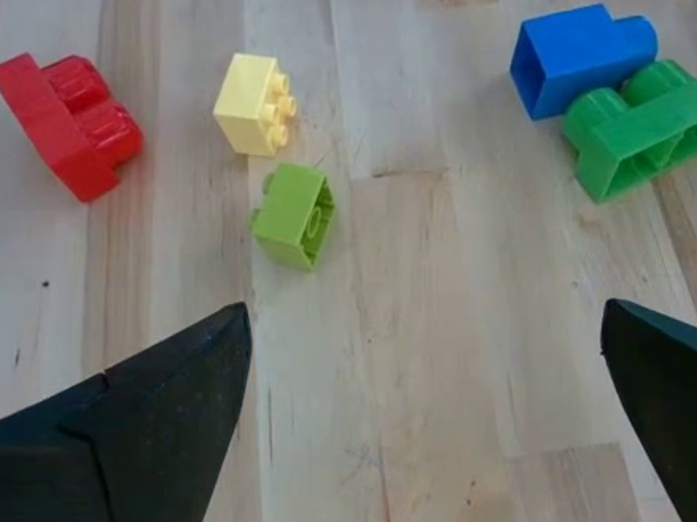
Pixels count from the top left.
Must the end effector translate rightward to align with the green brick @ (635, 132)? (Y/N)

Y.

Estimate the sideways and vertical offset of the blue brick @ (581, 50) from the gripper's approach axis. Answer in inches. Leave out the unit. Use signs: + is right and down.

+2.7, -2.2

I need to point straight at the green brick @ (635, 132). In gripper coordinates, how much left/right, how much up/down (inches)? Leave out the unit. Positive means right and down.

+3.3, -1.0

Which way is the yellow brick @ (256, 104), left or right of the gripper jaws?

left

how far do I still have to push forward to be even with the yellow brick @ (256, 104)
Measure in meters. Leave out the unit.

0.125

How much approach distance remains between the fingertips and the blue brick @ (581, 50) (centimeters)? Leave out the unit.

13.7

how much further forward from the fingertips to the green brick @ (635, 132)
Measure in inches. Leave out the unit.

4.2

